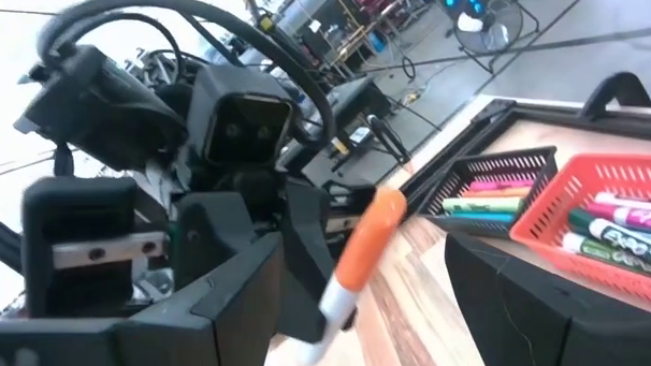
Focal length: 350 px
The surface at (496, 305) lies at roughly 7.8 cm from the camera.
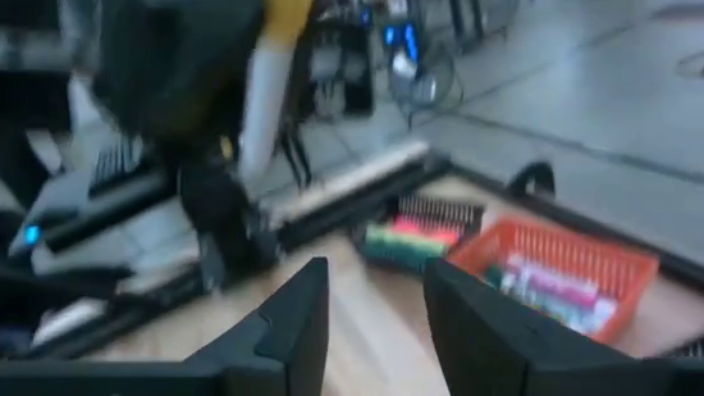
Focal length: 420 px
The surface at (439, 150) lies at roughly 74.5 cm from the camera.
